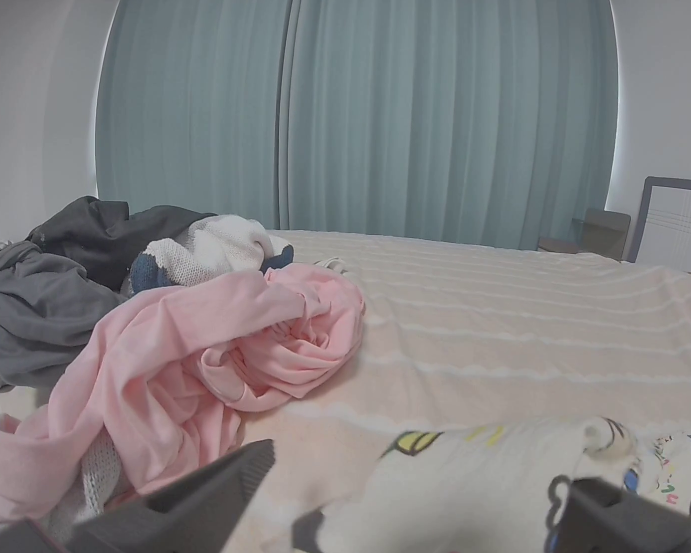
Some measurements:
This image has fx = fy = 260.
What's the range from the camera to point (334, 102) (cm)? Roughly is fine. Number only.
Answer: 113
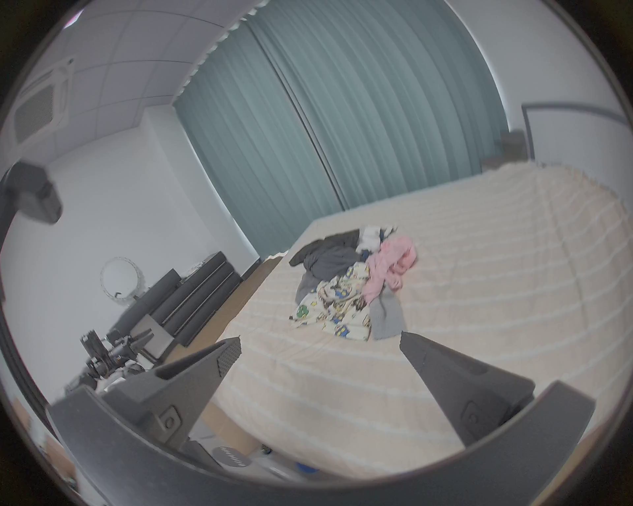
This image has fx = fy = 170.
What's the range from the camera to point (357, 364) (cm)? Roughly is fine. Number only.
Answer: 36
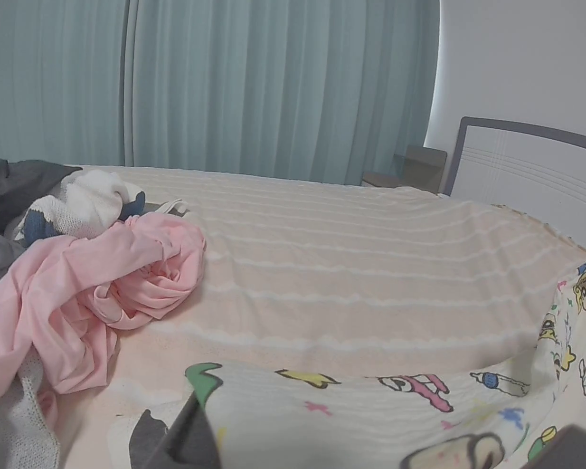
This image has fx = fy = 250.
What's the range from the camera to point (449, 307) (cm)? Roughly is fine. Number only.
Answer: 34
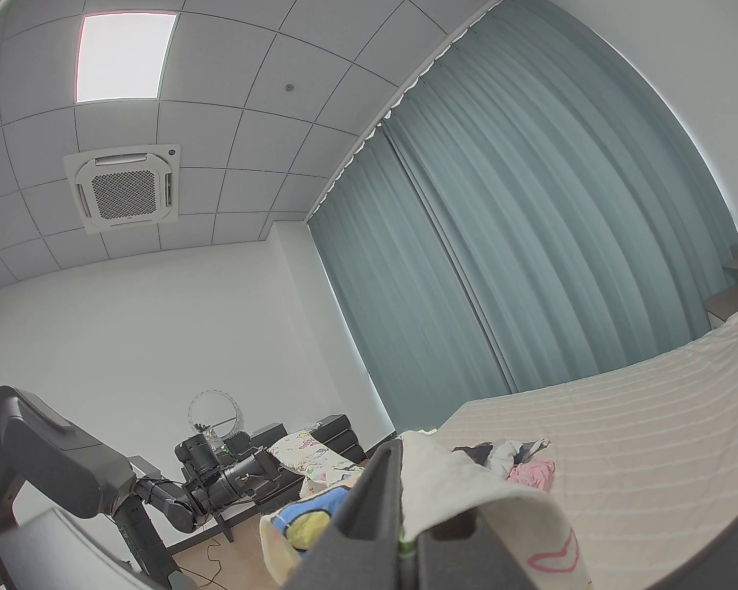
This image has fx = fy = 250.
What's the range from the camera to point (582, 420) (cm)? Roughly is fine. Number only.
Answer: 72
